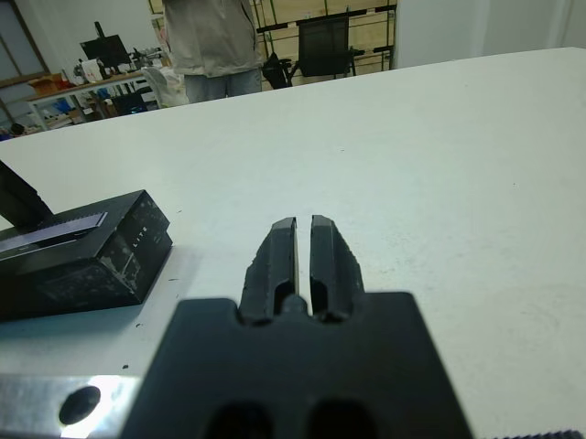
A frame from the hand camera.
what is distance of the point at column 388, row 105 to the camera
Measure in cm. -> Looks like 36.5 centimeters.
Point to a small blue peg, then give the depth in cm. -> I don't see the small blue peg anywhere in the frame.
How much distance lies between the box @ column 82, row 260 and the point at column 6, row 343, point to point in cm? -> Just about 6.7 centimeters.
